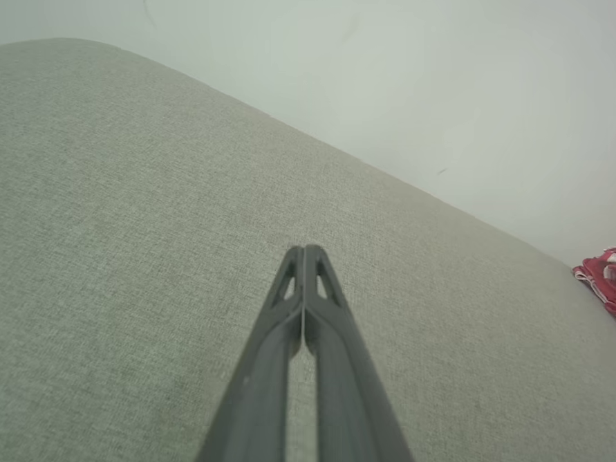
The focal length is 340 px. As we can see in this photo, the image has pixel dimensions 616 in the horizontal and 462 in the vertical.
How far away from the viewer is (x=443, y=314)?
267mm

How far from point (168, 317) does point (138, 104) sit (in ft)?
0.77

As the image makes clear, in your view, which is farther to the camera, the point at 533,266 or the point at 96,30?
the point at 96,30

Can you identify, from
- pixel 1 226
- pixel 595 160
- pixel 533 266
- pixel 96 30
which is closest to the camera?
pixel 1 226

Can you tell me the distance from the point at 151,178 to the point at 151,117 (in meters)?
0.09

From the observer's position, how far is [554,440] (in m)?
0.23

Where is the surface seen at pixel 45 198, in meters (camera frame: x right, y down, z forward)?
(-0.158, -0.020, 0.192)

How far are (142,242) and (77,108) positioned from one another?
0.16m

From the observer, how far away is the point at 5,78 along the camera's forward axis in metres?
0.27

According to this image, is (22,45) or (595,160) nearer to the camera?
(22,45)

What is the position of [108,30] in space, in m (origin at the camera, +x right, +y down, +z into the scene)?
(-0.340, -0.342, 0.557)

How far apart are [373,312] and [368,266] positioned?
4.4cm

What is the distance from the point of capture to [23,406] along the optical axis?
126 mm

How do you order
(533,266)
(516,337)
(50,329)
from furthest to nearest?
1. (533,266)
2. (516,337)
3. (50,329)

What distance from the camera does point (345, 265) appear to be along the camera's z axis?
0.26 m

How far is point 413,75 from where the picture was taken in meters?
0.57

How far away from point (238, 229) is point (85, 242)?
94 mm

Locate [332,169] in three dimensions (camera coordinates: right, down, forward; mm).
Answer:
(29, -70, 386)

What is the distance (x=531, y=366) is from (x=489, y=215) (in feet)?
1.64

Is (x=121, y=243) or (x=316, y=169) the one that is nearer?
(x=121, y=243)

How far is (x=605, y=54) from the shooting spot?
533mm

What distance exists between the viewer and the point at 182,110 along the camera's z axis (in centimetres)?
34.0

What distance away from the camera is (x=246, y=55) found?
0.57m
